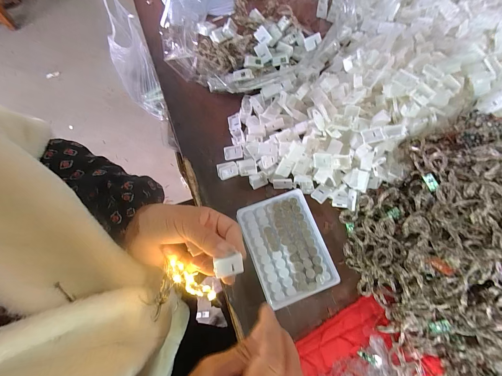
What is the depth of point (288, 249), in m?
0.31
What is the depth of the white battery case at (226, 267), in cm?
23.0
